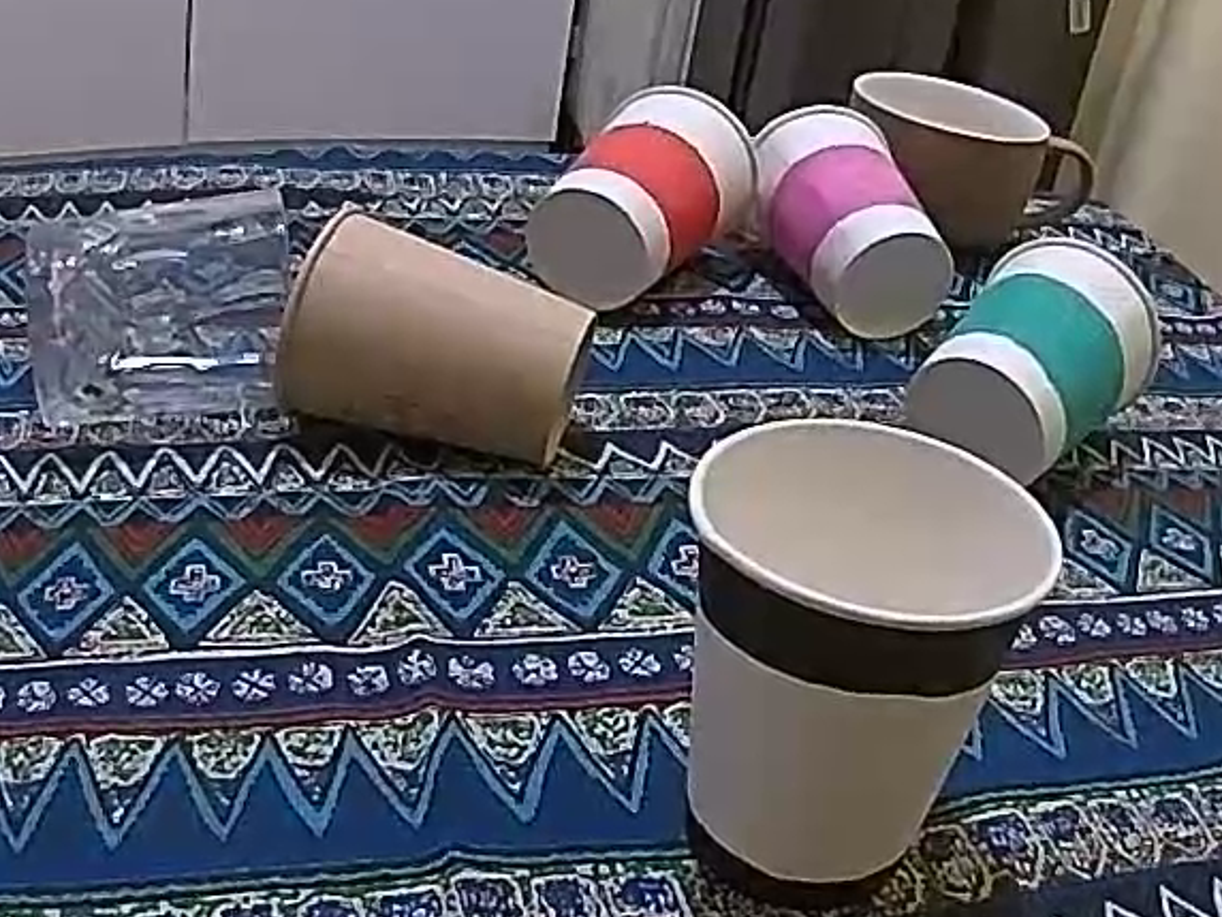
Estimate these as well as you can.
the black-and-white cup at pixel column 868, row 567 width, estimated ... 2.3 in
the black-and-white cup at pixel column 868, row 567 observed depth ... 10.1 in
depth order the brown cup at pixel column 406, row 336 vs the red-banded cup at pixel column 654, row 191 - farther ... the red-banded cup
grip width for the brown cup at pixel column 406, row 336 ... 2.2 in
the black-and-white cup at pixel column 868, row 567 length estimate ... 3.9 in
